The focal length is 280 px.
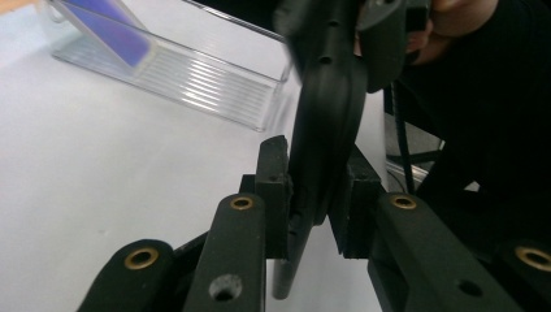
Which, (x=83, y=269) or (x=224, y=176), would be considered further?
(x=224, y=176)

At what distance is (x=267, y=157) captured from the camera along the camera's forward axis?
94 millimetres

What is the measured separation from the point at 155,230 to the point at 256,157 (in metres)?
0.12

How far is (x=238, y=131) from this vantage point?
1.049 feet

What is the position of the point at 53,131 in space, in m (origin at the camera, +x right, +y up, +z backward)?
(-0.199, 0.022, -0.250)

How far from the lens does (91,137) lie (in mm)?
259

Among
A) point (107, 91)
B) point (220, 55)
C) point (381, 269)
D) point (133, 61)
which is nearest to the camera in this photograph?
point (381, 269)

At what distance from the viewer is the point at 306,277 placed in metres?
0.24

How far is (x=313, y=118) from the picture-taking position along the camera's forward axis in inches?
3.04

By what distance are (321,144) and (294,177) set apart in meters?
0.02

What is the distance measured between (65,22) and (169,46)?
0.369 feet

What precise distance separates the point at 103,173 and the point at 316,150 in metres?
0.23

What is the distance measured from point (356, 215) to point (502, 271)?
0.04 metres

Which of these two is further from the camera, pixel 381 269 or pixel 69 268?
pixel 69 268

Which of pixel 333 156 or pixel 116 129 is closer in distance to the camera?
pixel 333 156

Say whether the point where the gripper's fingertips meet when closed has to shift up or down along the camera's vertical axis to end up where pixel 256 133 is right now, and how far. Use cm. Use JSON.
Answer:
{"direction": "up", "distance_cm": 2.8}

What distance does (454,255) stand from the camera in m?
0.06

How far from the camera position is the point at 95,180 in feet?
0.77

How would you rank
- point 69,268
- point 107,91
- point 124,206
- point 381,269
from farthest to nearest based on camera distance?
1. point 107,91
2. point 124,206
3. point 69,268
4. point 381,269

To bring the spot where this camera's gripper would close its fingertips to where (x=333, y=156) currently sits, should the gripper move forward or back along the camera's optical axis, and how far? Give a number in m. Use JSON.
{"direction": "back", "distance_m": 0.029}

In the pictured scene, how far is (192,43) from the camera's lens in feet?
1.31

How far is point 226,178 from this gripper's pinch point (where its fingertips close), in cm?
17.5

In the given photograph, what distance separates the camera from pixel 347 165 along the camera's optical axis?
0.09m

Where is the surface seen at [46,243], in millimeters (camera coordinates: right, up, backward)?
(-160, -61, -195)

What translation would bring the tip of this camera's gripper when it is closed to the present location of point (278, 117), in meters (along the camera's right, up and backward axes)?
(-0.006, 0.050, -0.245)

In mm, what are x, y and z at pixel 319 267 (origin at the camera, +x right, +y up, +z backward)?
(38, -97, -246)

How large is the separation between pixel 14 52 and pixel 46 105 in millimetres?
87
